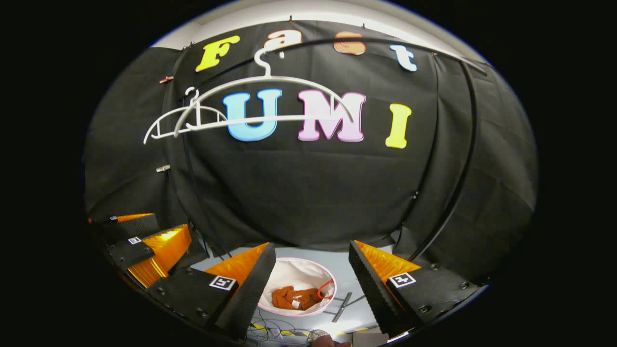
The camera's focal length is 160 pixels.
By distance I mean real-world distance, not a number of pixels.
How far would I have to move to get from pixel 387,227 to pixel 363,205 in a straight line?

about 15.9 inches

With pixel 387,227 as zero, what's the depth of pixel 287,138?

about -13.5 inches

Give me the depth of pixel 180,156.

about 27.1 inches

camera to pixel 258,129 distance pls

about 28.3 inches

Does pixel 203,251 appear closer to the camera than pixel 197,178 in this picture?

nope

